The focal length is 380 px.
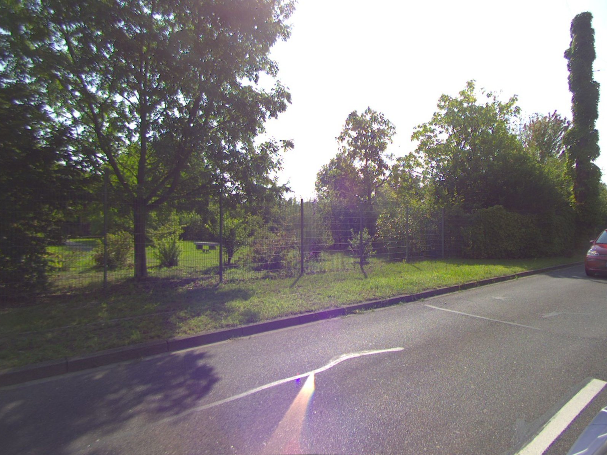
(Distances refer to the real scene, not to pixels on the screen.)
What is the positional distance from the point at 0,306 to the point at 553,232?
61.7 feet

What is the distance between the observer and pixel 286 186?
1247 inches

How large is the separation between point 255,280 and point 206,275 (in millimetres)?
1671

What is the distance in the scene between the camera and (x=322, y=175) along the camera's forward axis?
34.3 m

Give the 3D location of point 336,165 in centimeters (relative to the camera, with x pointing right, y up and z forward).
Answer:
(304, 558, 3482)

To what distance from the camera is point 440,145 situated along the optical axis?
1965cm

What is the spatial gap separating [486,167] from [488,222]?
5.58 metres

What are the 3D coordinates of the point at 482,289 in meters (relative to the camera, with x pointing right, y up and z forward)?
(4.14, -1.37, 8.62)

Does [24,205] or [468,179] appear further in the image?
[468,179]

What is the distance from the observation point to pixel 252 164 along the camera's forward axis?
30.1 feet

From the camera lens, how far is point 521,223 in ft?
52.2

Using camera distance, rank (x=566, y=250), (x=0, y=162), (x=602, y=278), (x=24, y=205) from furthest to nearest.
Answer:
(x=566, y=250) > (x=602, y=278) > (x=24, y=205) > (x=0, y=162)

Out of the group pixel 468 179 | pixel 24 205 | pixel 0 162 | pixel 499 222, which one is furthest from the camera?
pixel 468 179

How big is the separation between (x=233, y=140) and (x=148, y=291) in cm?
505

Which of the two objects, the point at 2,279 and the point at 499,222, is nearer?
the point at 2,279

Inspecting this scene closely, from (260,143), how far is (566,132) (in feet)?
54.8

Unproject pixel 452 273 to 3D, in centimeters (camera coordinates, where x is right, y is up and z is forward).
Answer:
(394, -118, 991)

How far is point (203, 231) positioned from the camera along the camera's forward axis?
349 inches

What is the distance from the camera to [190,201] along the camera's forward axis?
1005 centimetres

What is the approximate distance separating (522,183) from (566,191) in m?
3.83

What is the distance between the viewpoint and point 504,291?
8241mm

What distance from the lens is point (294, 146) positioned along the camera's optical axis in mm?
9951
